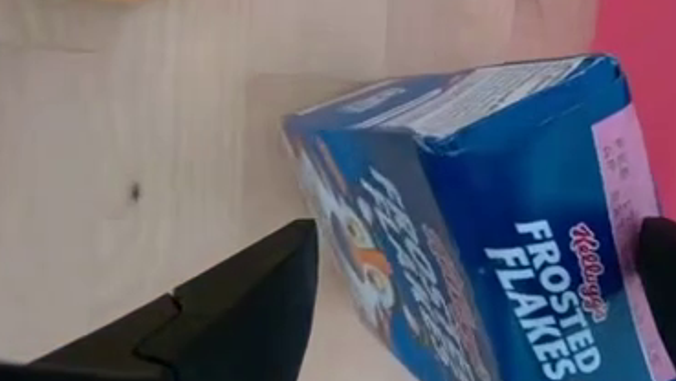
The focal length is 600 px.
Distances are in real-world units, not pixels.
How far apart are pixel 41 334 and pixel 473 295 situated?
17.2 cm

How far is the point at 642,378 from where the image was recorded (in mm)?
106

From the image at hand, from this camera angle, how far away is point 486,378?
10.6cm

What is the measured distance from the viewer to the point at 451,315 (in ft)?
0.361

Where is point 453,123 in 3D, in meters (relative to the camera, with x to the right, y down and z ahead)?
(0.019, -0.011, 0.095)

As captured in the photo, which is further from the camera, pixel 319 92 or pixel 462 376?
pixel 319 92

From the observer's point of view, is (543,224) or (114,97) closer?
(543,224)

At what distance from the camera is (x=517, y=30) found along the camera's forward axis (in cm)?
20.9

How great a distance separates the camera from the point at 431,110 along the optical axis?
108mm

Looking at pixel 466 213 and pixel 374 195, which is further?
pixel 374 195

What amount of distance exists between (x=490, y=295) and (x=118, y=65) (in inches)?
6.02

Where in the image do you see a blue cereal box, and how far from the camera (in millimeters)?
(491, 248), 94 millimeters

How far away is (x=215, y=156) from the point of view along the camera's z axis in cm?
20.9

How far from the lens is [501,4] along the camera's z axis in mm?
206

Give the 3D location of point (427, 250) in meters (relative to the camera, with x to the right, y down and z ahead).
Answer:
(0.016, 0.011, 0.107)

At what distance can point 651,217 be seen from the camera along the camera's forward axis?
0.101m

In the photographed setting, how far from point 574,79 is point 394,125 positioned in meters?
0.032

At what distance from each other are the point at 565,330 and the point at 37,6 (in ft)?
0.599
